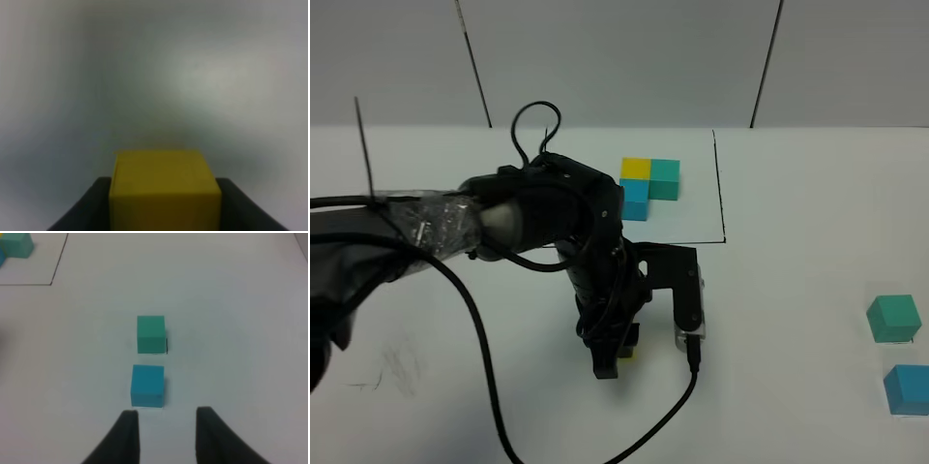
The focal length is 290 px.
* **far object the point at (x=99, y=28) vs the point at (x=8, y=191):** the point at (x=8, y=191)
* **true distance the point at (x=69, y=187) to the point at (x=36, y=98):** 5 cm
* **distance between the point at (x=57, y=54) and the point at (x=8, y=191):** 8 cm
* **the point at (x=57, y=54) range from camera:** 15 cm
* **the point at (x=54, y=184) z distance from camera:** 16 cm
